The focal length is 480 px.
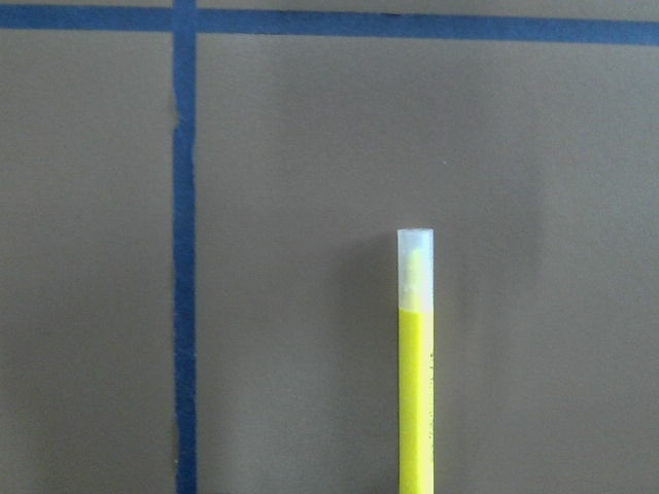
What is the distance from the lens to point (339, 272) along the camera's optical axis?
21.9cm

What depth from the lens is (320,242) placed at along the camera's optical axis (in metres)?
0.217

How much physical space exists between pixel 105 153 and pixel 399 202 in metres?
0.132

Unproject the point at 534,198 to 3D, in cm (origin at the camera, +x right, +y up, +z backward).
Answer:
(9.3, 2.2, -21.8)

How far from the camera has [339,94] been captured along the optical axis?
210 mm

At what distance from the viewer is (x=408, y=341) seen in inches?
8.53

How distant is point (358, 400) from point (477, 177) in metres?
0.118

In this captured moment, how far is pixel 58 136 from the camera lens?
0.684 ft

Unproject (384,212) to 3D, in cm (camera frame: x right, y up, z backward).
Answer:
(2.4, 1.5, -21.6)

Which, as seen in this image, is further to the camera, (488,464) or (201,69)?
(488,464)

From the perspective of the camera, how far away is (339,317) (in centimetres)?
22.1

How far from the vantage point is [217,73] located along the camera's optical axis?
0.208 meters

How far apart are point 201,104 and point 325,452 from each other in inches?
6.73

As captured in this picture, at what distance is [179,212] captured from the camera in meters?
0.214

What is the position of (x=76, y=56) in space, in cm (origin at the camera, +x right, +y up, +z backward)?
(-11.0, 8.2, -20.5)

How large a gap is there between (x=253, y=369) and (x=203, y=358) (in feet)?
0.078

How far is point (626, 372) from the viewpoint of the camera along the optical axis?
0.748 feet

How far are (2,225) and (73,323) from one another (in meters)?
0.053

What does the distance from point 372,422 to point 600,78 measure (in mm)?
189

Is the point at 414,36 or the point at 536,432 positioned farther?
the point at 536,432
